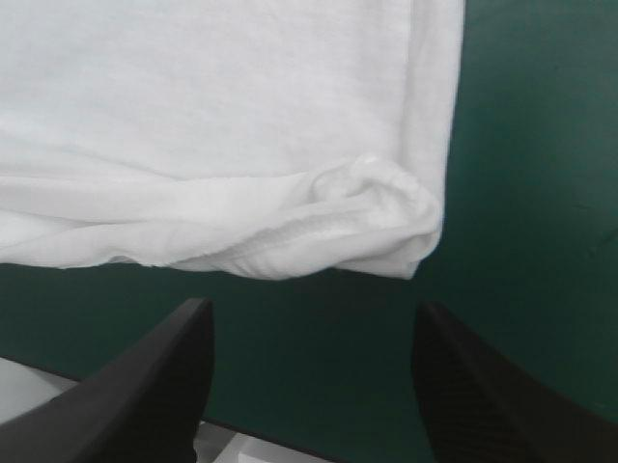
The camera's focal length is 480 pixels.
> What's the range from the camera to pixel 299,291? Give it in mm. Reply in plain English.
Estimated at 172 millimeters.
> distance from pixel 223,387 to pixel 219,93? Give it in mm. Reply in plain English.
Looks like 116 millimeters.
> What's the as-the-crow-flies distance from pixel 25,223 to pixel 294,318? Give it in mm. Reply in plain English.
Straight line: 119 millimeters.
> Pixel 294,318 is how far from the camera? Give it in mm. Reply in plain English.
Roughly 175 millimeters from the viewpoint.
> How far is pixel 42,384 from me, looking through this camera? Give it in mm. Reply in plain English.
The depth is 236 millimeters.
> how far away is pixel 223,387 from the camera in this shot
Give it in mm. Reply in plain English.
Roughly 194 millimeters from the viewpoint.
> Pixel 25,223 further away than pixel 219,93?
yes
